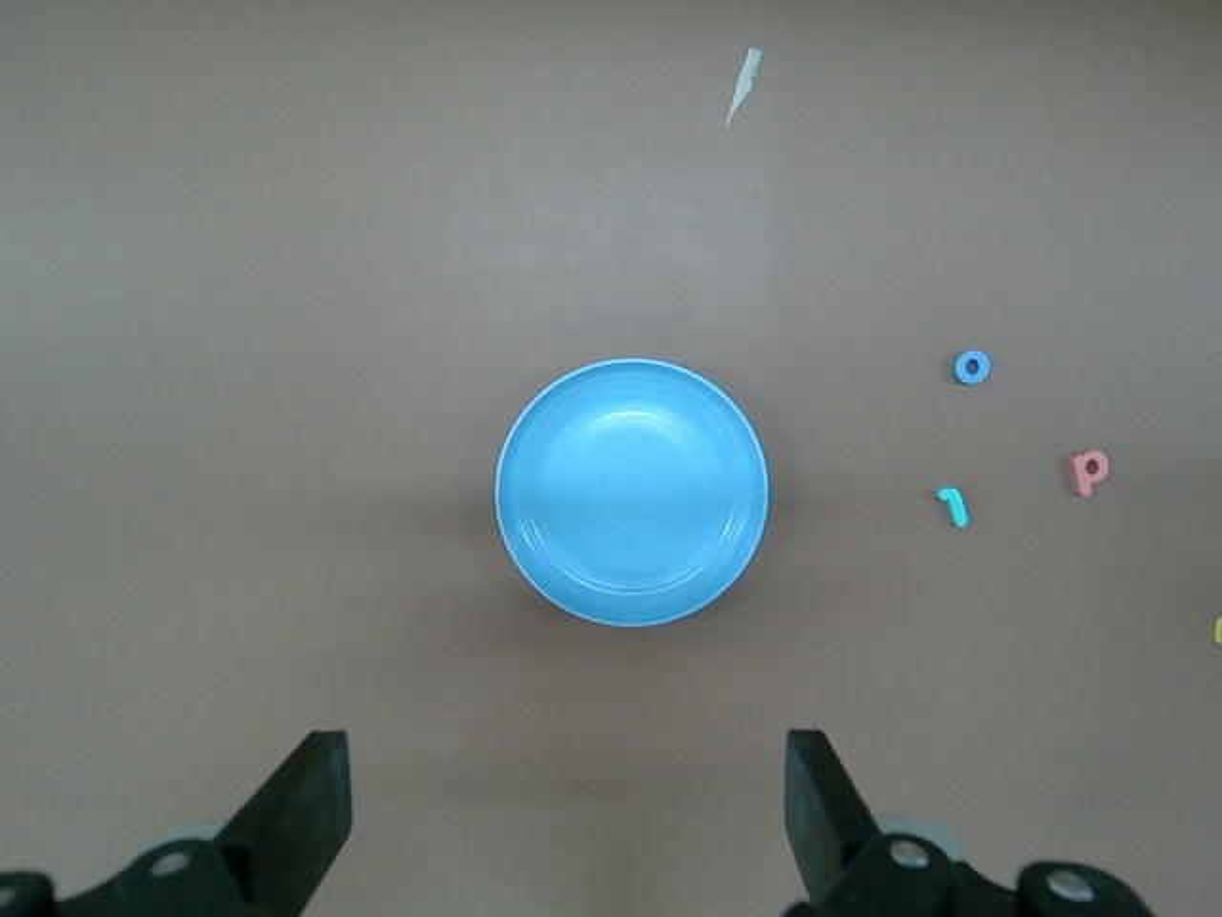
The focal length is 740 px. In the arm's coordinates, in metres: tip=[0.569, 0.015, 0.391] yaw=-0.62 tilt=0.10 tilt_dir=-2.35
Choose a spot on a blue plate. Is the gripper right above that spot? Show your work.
Blue plate: pixel (631, 472)
Where the gripper would land: (610, 454)
Error right in the picture ≈ 0.014 m
Error up in the picture ≈ -0.015 m
Picture right, in the arm's axes = (cos(yaw), sin(yaw)) = (cos(-0.62), sin(-0.62)) = (0.814, -0.581)
Picture up, in the arm's axes = (-sin(yaw), cos(yaw)) = (0.581, 0.814)
Move = error right × picture right + error up × picture up = 0.014 × (0.814, -0.581) + (-0.015) × (0.581, 0.814) = (0.003, -0.020) m
Target = tip + move = (0.569, 0.015) + (0.003, -0.020) = (0.572, -0.005) m
Length of the move = √(0.003² + (-0.020)²) = 0.02022 m
Lined up (within 0.02 m)? 0.02022 ≥ 0.02, so no
